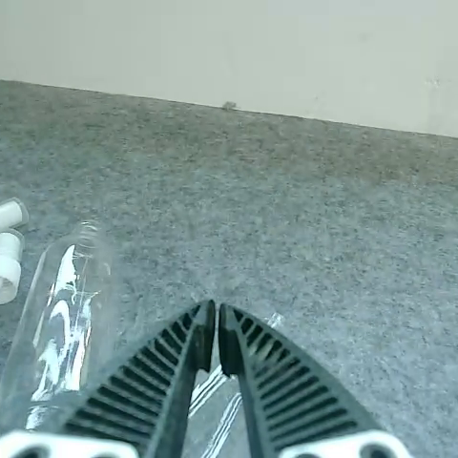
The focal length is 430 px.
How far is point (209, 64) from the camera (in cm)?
40.0
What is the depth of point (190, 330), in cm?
11.3
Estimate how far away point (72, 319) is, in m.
0.226
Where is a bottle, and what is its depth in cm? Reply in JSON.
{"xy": [62, 343], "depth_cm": 21.5}
